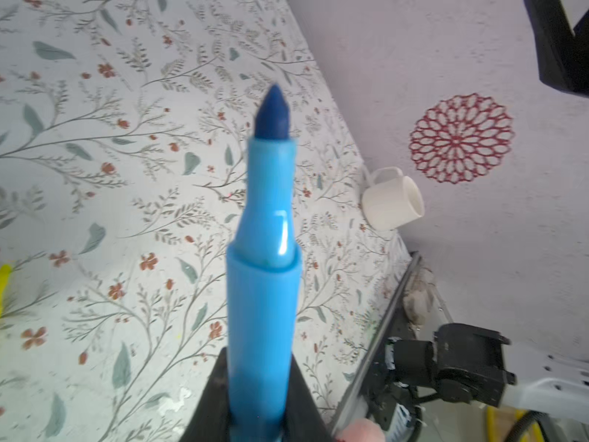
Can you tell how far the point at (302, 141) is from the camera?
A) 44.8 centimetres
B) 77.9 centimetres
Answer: A
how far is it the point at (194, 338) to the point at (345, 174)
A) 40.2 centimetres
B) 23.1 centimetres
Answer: A
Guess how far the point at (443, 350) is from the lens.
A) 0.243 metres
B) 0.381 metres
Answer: B
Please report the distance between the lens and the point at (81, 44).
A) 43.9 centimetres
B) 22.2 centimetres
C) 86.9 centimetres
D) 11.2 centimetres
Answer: B
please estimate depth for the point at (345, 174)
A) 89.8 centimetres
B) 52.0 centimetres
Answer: B
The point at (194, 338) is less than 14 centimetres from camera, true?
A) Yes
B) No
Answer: B
